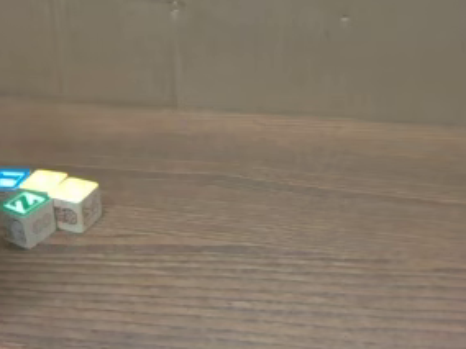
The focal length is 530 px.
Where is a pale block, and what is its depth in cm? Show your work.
Location: (27, 210)
Endpoints: (16, 195), (39, 241)
Apparent span = √((39 - 16)² + (241 - 195)²) = 51 px
True span ≈ 3.9 cm
Depth = focal length · true span / apparent span = 530 · 3.9 / 51 = 40.5 cm
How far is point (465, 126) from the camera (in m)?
0.60
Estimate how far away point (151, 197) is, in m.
0.47
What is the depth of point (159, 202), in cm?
46.3
